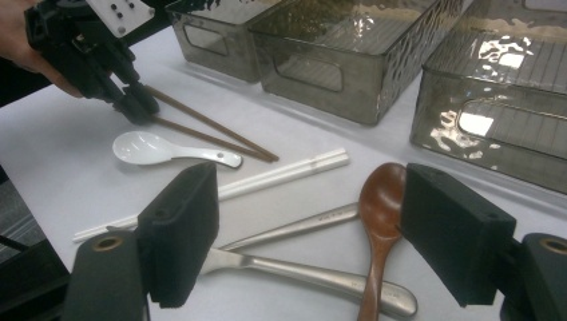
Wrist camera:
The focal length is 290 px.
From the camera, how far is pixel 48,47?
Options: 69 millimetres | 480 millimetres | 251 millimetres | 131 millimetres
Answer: 251 millimetres
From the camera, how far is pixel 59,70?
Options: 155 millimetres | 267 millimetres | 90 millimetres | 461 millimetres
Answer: 267 millimetres
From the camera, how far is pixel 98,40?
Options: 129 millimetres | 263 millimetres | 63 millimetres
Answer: 263 millimetres
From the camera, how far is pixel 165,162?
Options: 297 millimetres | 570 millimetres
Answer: 297 millimetres
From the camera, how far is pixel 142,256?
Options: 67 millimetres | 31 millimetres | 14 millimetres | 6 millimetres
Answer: 67 millimetres
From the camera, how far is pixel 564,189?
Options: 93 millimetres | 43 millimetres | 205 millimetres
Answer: 205 millimetres
